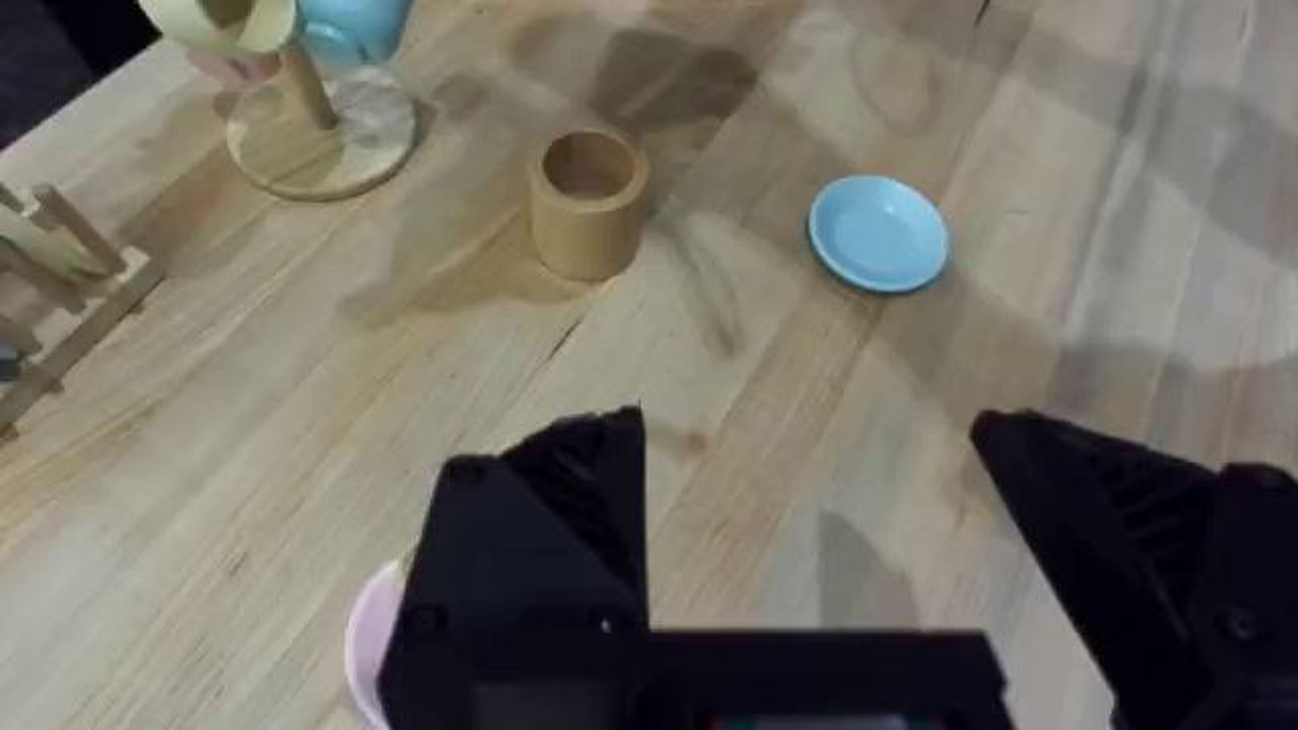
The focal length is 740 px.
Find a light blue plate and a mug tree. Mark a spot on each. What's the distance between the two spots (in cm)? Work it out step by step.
Light blue plate: pixel (879, 232), depth ≈ 42.1 cm
Mug tree: pixel (305, 92), depth ≈ 38.6 cm
Difference in the image plane ≈ 31.8 cm
Depth difference = 42.1 - 38.6 = 3.5 cm
Straight-line distance = √(difference in the image plane² + depth difference²) = √(31.8² + 3.5²) = 32.0 cm
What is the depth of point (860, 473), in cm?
35.7
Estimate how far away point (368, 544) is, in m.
0.321
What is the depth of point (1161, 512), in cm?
11.3
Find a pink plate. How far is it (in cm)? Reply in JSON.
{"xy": [366, 639], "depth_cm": 29.5}
